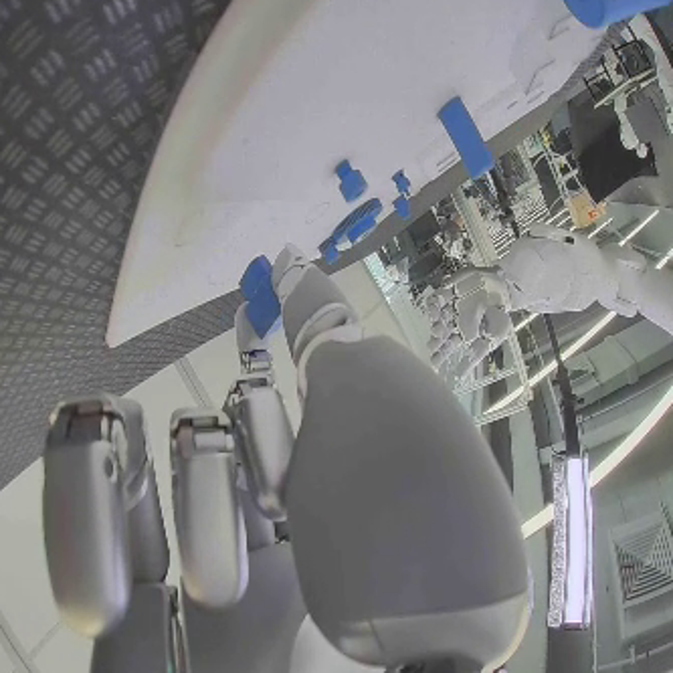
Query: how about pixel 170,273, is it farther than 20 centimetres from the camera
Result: No
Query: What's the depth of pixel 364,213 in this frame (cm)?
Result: 27.1 centimetres
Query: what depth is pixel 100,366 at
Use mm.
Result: 147 millimetres
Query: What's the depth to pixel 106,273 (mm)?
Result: 91 millimetres
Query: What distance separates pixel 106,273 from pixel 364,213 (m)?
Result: 0.233 metres
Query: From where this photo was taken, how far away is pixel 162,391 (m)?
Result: 0.705 metres
